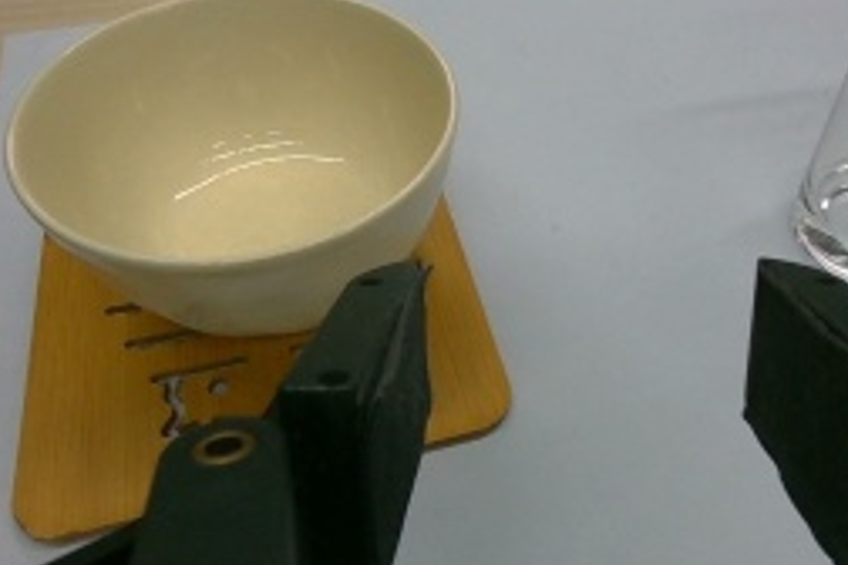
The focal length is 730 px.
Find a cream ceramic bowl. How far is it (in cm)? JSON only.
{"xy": [230, 132], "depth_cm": 25.8}
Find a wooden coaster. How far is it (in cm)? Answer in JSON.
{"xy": [132, 378], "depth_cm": 22.2}
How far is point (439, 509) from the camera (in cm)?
20.6
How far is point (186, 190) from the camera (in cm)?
25.0
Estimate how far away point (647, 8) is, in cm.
38.0
